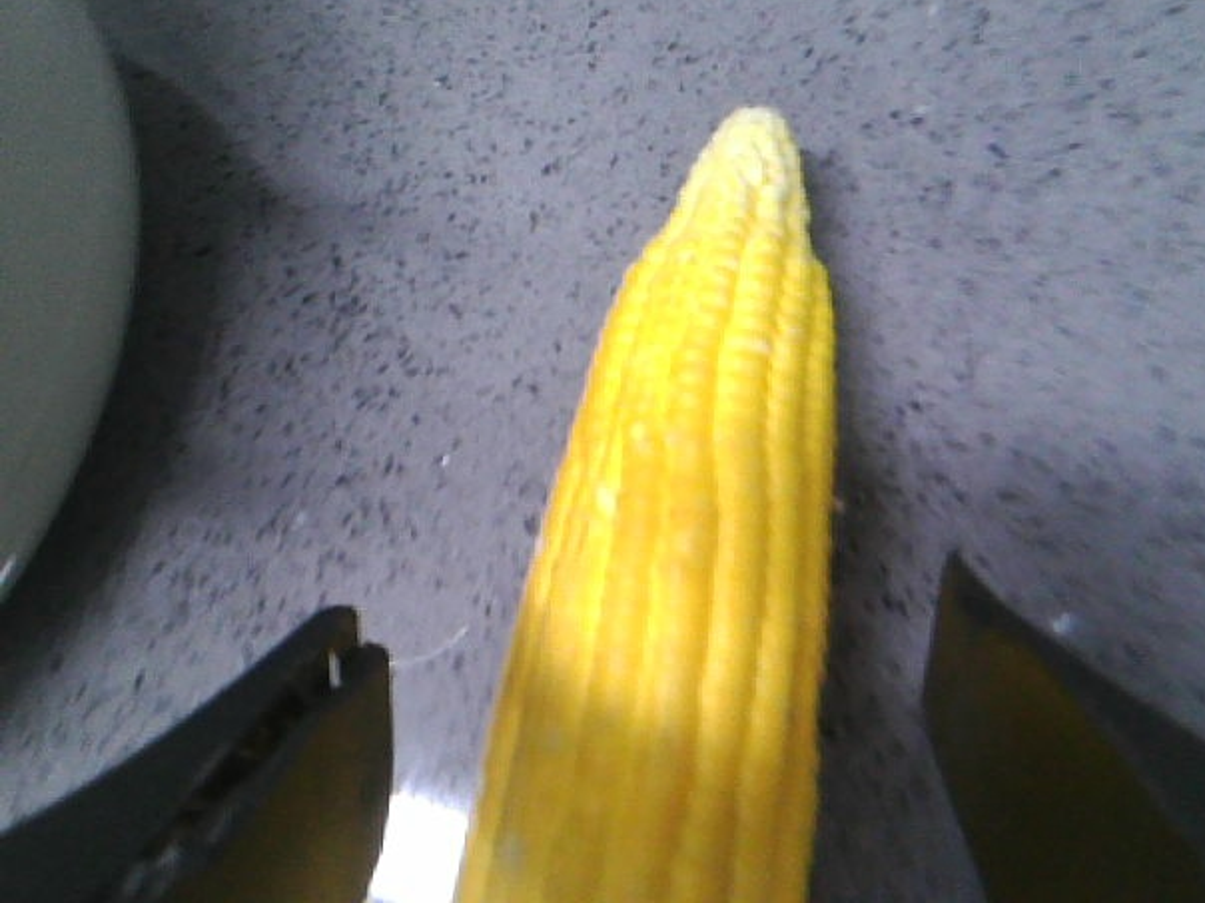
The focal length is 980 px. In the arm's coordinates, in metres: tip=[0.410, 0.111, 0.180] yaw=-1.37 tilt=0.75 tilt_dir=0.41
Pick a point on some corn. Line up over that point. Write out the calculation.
Corn: pixel (691, 545)
Where the gripper would land: (688, 688)
Error right in the image ≈ 0.001 m
Error up in the image ≈ 0.020 m
Image right, in the arm's axes = (cos(yaw), sin(yaw)) = (cos(-1.37), sin(-1.37)) = (0.199, -0.980)
Image up, in the arm's axes = (-sin(yaw), cos(yaw)) = (0.980, 0.199)
Move = error right × image right + error up × image up = 0.001 × (0.199, -0.980) + 0.020 × (0.980, 0.199) = (0.020, 0.003) m
Target = tip + move = (0.410, 0.111) + (0.020, 0.003) = (0.430, 0.114) m
Length of the move = √(0.020² + 0.003²) = 0.02022 m
Lined up to begin with (within 0.02 m)? 0.02022 ≥ 0.02, so no
